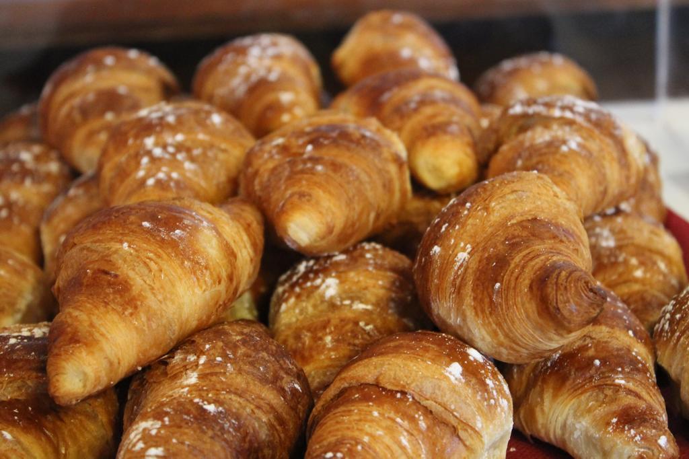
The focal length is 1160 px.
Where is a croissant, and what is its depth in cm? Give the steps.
Position in the image: (144, 285)
Edge pixels: (48, 364), (250, 204)
Apparent size = sqrt((250 - 48)^2 + (364 - 204)^2) = 258 px
Physical size ≈ 11.0 cm
Depth = focal length * physical size / apparent size = 1160 * 11.0 / 258 = 49.5 cm
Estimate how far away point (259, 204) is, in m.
0.570
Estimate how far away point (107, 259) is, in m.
0.491
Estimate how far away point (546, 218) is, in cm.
50.0
